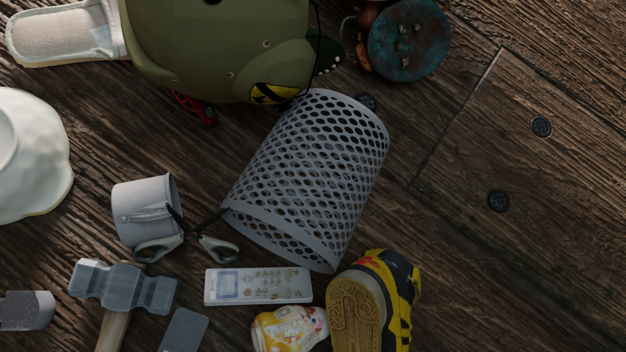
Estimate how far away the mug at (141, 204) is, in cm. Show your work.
Edges: (113, 219), (180, 202)
True size ~ 8.3 cm
Size in the image = sqrt((180 - 113)**2 + (219 - 202)**2) = 69 px
Focal length ~ 450 px
Distance = focal length * true size / size in the image = 450 * 8.3 / 69 = 54.1 cm
